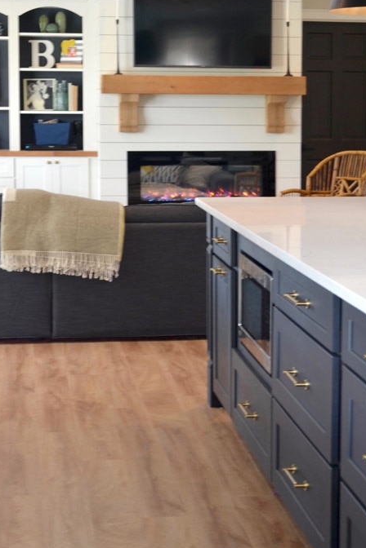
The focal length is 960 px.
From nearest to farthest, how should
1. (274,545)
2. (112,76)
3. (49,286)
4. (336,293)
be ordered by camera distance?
1. (336,293)
2. (274,545)
3. (49,286)
4. (112,76)

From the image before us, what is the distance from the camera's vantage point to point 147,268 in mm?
5096

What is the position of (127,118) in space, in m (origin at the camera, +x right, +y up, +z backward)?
(-0.47, 1.31, -8.14)

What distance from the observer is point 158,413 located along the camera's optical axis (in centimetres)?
391

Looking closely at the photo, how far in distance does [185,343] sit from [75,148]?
3.98 meters

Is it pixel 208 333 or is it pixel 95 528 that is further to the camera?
pixel 208 333

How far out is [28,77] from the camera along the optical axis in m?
8.88

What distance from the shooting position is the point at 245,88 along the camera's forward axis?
26.9ft

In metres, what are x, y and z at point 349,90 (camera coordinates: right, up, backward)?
(1.62, 1.79, -9.48)

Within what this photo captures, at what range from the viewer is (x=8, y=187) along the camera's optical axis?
8613mm

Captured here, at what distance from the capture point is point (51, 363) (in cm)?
477

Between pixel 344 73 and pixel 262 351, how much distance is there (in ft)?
22.8

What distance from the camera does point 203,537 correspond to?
2675 millimetres

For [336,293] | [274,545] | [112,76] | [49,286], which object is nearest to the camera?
[336,293]

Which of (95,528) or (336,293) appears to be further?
(95,528)

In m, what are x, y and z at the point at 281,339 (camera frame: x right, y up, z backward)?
(0.28, -0.19, -2.72)

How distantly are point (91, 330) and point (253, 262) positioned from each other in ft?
7.23

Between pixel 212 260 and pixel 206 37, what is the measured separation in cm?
475

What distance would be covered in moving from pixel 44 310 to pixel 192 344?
815 millimetres

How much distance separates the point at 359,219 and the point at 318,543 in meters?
1.21

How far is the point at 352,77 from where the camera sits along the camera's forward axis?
9.47 m

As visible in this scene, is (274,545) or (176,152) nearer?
(274,545)

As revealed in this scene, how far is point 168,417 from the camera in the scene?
12.7 ft
